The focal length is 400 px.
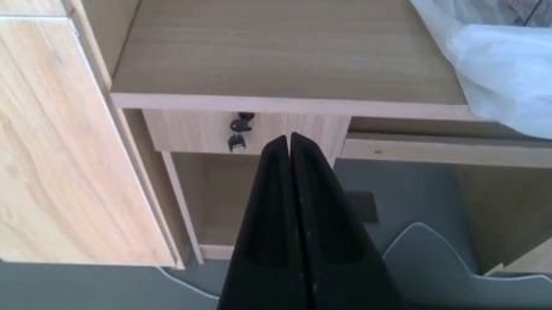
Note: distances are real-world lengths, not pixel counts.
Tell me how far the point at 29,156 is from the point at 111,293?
0.540 m

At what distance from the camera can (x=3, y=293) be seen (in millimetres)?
968

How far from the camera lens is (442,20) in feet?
1.705

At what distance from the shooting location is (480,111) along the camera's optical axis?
1.593 ft

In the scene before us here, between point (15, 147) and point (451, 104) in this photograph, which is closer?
point (451, 104)

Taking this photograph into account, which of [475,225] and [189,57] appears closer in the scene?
[189,57]

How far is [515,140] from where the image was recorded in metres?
0.595

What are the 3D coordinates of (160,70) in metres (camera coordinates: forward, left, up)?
(0.495, 0.147, 0.106)

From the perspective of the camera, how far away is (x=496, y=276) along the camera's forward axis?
42.42 inches

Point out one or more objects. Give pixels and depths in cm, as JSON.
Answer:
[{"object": "bag", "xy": [519, 49], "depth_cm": 44.4}]

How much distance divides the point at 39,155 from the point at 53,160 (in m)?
0.020

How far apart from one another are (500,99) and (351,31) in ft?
0.684

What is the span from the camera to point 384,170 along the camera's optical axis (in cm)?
124.8

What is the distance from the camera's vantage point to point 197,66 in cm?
50.2

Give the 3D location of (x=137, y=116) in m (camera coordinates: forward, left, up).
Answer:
(0.541, 0.194, 0.053)

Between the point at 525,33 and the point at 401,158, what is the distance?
22.7 cm

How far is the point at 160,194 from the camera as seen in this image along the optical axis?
0.708 meters

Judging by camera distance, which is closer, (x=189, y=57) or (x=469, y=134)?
(x=189, y=57)
